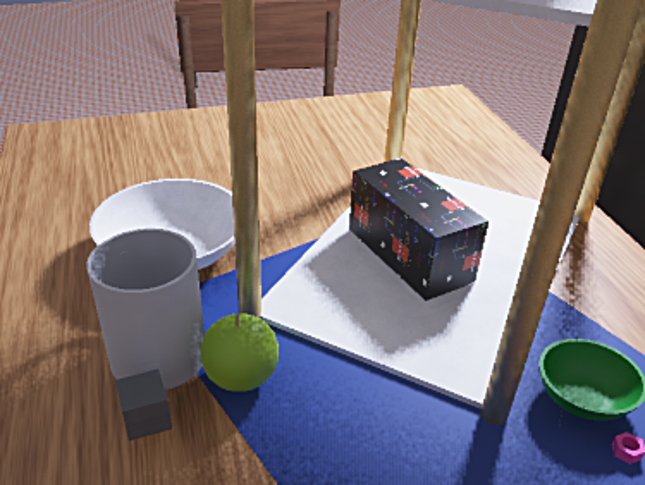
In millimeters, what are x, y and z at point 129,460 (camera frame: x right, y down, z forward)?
(-144, 163, 483)

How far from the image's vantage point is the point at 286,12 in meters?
1.742

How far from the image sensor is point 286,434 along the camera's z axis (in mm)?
508

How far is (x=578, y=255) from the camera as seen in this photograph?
719 millimetres

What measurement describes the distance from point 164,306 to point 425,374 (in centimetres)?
22.4

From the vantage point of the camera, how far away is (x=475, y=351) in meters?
0.583

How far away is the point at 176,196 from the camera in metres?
0.737

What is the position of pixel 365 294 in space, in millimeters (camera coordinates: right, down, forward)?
(41, 51, 641)

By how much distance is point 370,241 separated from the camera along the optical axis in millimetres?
696

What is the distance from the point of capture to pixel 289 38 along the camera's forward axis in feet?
5.844

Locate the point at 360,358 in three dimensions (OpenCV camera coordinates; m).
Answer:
(0.033, 0.101, 0.575)

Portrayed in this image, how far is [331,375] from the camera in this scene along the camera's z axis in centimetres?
56.1

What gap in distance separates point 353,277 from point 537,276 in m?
0.248

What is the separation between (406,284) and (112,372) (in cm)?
28.9

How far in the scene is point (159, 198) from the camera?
733mm
